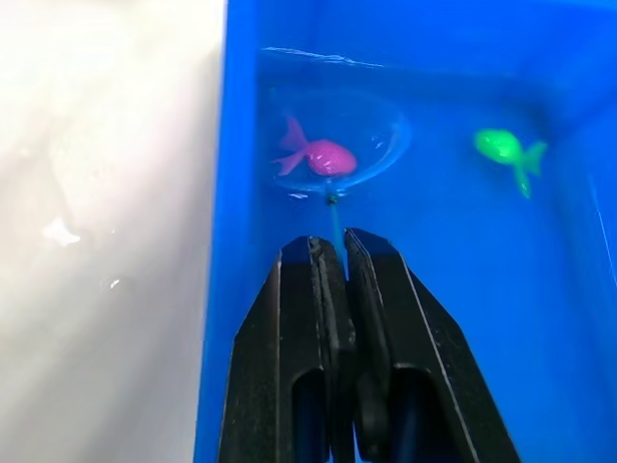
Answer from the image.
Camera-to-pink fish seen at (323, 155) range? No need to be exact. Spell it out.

Eighteen centimetres

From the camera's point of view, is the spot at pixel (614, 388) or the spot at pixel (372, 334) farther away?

The spot at pixel (614, 388)

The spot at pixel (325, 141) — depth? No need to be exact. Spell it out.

Eighteen centimetres

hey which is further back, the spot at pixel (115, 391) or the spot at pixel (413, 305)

The spot at pixel (115, 391)

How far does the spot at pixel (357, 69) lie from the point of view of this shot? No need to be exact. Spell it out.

Twenty-one centimetres

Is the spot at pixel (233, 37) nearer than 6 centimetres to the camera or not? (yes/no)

No

